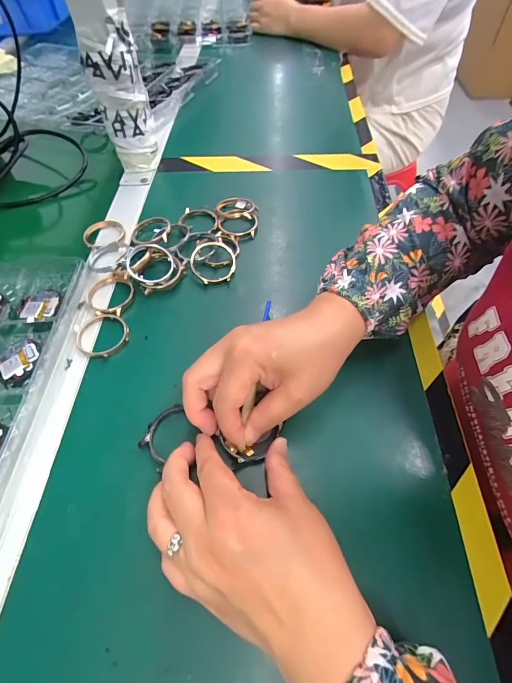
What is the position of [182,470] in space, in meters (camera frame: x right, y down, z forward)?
(-0.047, 0.083, 0.227)

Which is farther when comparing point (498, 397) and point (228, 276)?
point (228, 276)

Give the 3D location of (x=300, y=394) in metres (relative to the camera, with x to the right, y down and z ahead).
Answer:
(0.028, 0.034, 0.230)

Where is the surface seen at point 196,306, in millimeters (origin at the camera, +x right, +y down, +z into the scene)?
(-59, -34, 347)

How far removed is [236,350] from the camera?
226 millimetres

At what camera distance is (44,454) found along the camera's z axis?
0.262m

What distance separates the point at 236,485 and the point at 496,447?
168 millimetres

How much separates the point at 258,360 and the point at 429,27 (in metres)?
0.881

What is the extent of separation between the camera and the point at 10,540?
0.232m

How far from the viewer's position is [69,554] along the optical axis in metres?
0.230

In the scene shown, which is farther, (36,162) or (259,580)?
(36,162)

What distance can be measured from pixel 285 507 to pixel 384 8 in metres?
0.927

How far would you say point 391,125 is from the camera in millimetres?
922

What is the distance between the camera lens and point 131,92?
0.412m

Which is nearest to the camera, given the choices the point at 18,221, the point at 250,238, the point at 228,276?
the point at 228,276

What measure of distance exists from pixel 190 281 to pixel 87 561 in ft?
0.808

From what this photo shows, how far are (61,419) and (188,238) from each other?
221mm

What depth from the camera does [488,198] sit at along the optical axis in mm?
264

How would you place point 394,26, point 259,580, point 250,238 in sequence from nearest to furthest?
point 259,580, point 250,238, point 394,26

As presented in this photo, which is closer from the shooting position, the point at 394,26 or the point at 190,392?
the point at 190,392

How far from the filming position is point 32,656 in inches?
7.92

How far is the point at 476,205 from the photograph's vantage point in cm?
27.3

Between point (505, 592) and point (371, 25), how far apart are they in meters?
0.951
